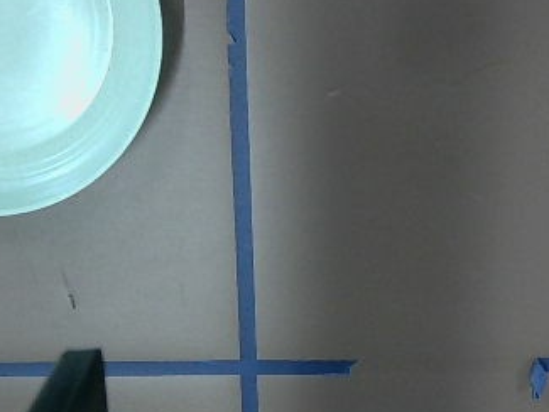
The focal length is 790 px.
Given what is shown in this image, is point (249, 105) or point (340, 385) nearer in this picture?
point (249, 105)

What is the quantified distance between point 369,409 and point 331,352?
44 mm

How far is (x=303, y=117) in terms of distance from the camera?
420 millimetres

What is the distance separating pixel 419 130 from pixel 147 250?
6.50 inches

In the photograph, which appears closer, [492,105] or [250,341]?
[492,105]

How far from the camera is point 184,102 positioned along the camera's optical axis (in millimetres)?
420

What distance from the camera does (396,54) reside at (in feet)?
1.334

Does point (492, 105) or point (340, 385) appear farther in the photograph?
point (340, 385)

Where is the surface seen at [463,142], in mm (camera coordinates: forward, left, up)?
(419, -101, 34)

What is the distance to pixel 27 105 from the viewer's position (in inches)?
16.47

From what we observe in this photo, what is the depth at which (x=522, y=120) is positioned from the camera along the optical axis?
414 millimetres

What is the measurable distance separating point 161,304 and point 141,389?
5.8 cm

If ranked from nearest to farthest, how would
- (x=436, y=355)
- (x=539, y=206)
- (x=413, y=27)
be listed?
1. (x=413, y=27)
2. (x=539, y=206)
3. (x=436, y=355)

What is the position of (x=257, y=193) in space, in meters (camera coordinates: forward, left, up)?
(0.434, 0.009, 0.007)

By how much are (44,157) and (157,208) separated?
0.066 metres

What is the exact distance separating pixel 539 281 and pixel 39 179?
0.919 ft

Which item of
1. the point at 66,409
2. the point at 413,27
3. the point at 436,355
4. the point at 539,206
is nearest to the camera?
the point at 66,409

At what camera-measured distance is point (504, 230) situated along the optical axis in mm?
434

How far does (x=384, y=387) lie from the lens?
0.469m

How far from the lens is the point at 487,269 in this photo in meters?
0.442

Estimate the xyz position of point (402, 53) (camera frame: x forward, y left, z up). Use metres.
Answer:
(0.406, -0.067, 0.079)

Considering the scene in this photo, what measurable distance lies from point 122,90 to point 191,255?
103 mm

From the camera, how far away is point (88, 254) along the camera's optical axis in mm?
450
